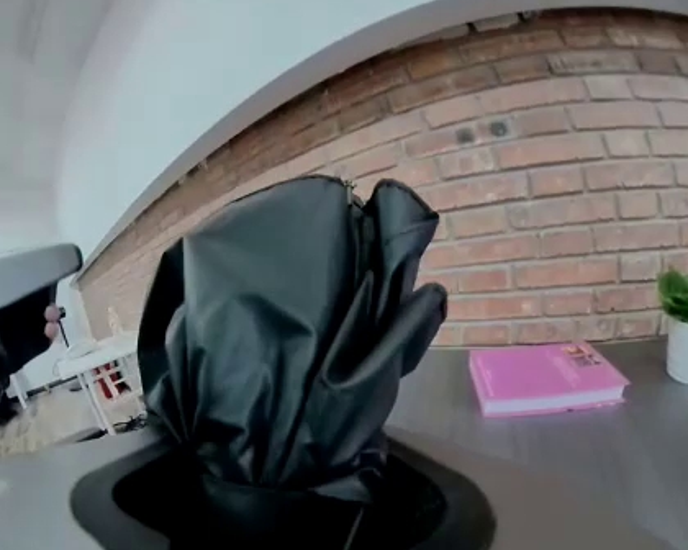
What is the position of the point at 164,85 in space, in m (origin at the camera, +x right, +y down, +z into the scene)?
(-0.568, -0.693, 0.604)

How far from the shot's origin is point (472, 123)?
46.1cm

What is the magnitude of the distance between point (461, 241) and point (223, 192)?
0.72m

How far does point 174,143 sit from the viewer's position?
2.048ft

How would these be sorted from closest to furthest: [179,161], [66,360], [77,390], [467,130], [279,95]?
1. [467,130]
2. [279,95]
3. [179,161]
4. [66,360]
5. [77,390]

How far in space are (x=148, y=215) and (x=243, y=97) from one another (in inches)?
35.95

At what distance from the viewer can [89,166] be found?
1.04m

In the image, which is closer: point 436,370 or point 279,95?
point 436,370

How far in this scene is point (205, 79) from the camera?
53.0 centimetres

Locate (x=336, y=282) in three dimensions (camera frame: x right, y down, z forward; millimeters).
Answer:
(-2, 2, 75)

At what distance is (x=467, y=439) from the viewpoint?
287 mm

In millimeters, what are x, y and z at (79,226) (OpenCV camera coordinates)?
(-2180, -495, 1322)

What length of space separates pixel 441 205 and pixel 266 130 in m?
0.51

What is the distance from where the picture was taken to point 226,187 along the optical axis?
0.74 meters

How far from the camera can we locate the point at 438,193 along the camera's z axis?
0.52m

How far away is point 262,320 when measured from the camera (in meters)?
0.07

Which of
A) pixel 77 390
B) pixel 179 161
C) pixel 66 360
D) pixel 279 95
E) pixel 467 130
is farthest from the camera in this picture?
pixel 77 390

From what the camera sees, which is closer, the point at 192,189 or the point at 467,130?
the point at 467,130

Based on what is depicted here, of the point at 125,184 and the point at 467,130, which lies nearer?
the point at 467,130

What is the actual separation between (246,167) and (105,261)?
71.90 inches

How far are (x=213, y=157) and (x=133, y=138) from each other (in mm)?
450

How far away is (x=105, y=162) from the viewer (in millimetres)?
899

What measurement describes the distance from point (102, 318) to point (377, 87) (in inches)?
121.05
